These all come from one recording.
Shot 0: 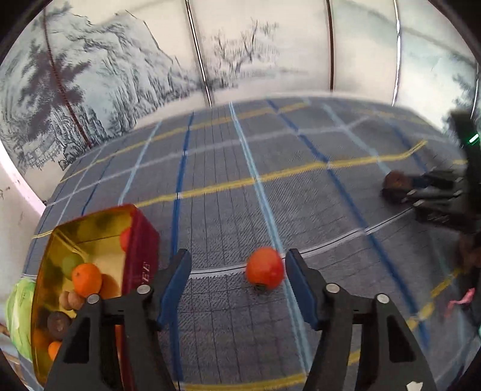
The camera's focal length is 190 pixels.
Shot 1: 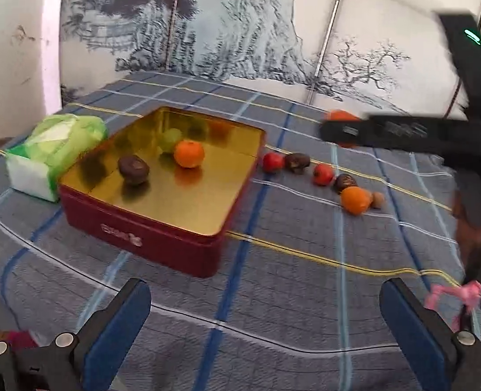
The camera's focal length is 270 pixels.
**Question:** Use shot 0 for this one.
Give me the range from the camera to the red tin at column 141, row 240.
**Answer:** 152 mm

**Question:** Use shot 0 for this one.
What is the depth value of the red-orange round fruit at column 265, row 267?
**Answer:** 132 mm

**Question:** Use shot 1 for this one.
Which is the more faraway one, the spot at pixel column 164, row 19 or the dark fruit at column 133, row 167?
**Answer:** the spot at pixel column 164, row 19

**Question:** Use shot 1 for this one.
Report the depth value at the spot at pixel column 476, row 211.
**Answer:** 127 mm

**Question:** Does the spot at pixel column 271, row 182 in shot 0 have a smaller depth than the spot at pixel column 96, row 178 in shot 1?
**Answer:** yes

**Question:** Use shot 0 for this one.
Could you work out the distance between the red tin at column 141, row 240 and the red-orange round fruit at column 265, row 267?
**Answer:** 112 mm

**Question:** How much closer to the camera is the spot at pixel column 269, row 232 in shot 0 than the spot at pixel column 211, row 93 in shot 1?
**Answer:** 471 mm

